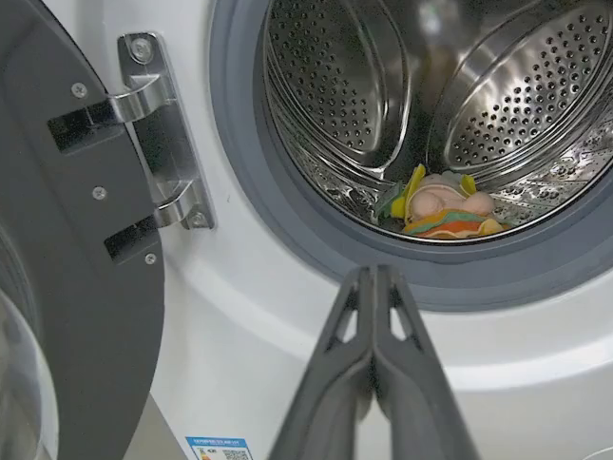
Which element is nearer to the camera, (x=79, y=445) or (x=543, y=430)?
(x=79, y=445)

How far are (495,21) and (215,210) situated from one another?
44.7 centimetres

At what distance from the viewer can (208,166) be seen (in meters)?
0.354

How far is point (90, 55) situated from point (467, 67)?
469 millimetres

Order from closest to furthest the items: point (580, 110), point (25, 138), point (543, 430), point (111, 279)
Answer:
point (25, 138)
point (111, 279)
point (543, 430)
point (580, 110)

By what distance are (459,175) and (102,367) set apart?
18.19 inches

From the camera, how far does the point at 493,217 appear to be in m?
0.517

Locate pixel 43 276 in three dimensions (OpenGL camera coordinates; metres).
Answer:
(-0.143, -0.026, -0.277)

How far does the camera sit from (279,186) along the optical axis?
13.90 inches

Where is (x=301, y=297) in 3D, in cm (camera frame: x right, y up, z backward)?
(-0.5, -6.0, -40.8)

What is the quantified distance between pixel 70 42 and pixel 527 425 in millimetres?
472

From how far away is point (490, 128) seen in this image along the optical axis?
0.623 metres

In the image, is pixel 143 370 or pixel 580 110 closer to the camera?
pixel 143 370

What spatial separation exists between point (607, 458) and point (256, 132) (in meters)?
0.479

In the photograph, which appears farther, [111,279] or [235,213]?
[235,213]

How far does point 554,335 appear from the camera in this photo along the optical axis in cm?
37.5

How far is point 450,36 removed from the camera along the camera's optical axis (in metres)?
0.596

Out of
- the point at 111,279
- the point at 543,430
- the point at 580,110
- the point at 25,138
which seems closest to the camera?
the point at 25,138

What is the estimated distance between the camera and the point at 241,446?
521 millimetres

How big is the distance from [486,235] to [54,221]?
0.349 meters

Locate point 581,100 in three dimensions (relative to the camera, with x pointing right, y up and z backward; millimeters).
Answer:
(353, 170, -559)

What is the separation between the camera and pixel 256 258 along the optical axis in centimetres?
39.3

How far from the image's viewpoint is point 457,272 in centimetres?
40.0
